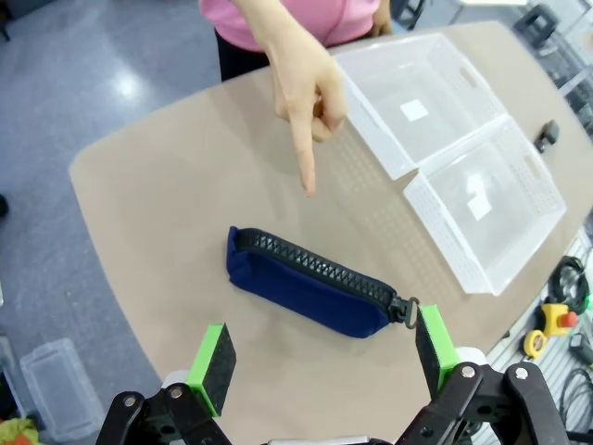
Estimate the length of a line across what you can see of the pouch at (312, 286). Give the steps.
Physical span ≈ 21.3 cm
Endpoints: (227, 249), (395, 322)
Span in the image = sqrt((395 - 227)^2 + (322 - 249)^2) = 183 px
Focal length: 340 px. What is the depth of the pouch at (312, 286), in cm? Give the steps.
Depth = focal length * physical span / span in the image = 340 * 21.3 / 183 = 39.6 cm
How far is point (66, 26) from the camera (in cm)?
150.1
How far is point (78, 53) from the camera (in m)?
1.460
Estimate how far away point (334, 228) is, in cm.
46.7
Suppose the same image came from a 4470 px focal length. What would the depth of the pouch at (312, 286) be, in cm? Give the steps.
Depth = focal length * physical span / span in the image = 4470 * 21.3 / 183 = 520.3 cm
